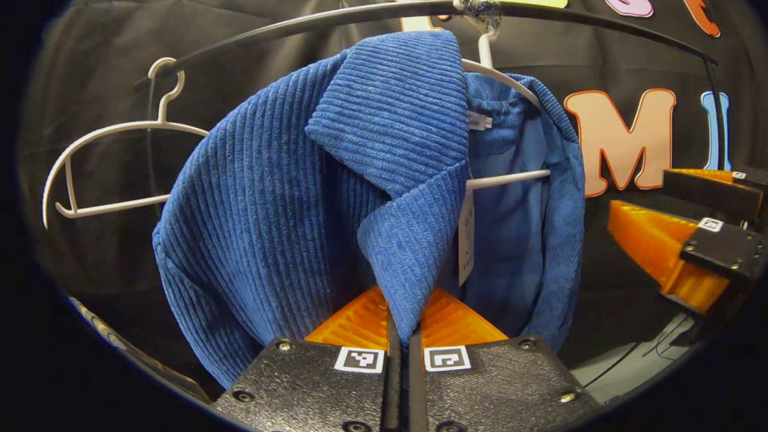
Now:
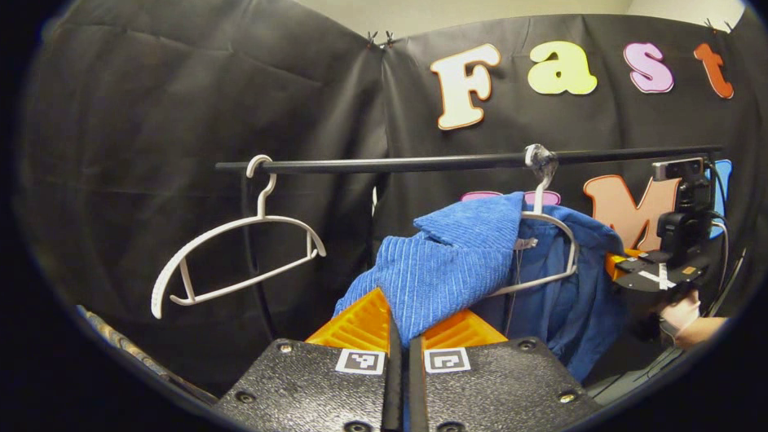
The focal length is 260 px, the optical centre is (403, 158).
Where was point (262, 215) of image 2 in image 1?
[162, 120]
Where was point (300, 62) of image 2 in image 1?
[246, 1]
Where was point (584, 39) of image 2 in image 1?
out of view
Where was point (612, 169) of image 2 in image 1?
[595, 83]
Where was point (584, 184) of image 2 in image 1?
[565, 99]
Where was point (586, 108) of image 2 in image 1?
[558, 25]
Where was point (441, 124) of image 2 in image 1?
hidden
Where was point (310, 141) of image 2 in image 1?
[256, 75]
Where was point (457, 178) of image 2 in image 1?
hidden
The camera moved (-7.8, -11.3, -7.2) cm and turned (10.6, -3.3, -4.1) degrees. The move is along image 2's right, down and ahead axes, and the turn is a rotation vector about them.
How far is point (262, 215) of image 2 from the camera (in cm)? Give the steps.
Match in image 1: (162, 120)
Lens distortion: too large to triangulate
Depth ≈ 29.8 cm
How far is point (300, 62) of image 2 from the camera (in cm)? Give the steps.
Match in image 1: (246, 1)
Lens distortion: too large to triangulate
Depth ≈ 74.4 cm
